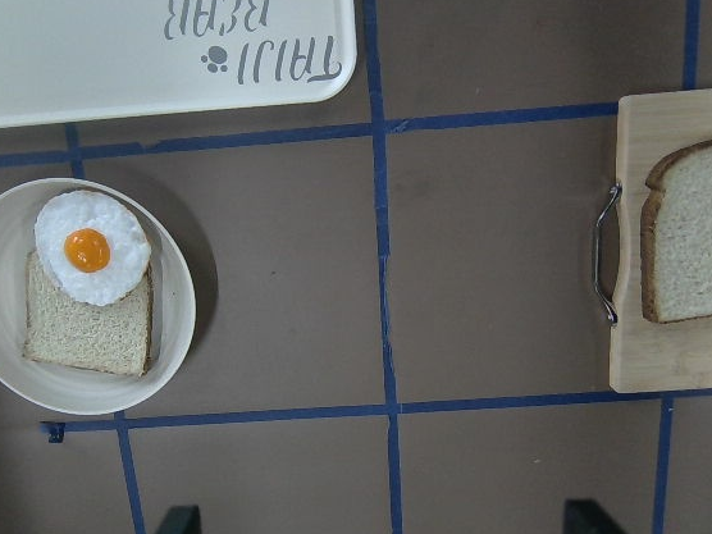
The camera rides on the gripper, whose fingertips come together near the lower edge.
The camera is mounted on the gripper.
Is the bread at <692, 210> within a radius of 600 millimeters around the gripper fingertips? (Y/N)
Y
